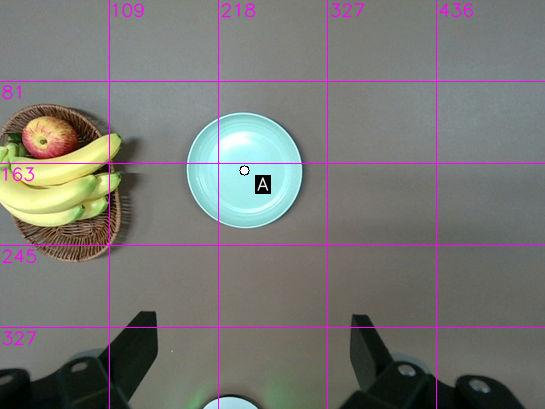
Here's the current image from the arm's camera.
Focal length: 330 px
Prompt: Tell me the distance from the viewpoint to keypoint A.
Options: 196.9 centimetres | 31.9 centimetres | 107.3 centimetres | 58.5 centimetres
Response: 58.5 centimetres

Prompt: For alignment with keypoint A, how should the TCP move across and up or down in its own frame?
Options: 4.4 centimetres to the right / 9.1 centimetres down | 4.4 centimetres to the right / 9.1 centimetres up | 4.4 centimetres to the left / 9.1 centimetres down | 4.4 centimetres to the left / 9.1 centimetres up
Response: 4.4 centimetres to the left / 9.1 centimetres up

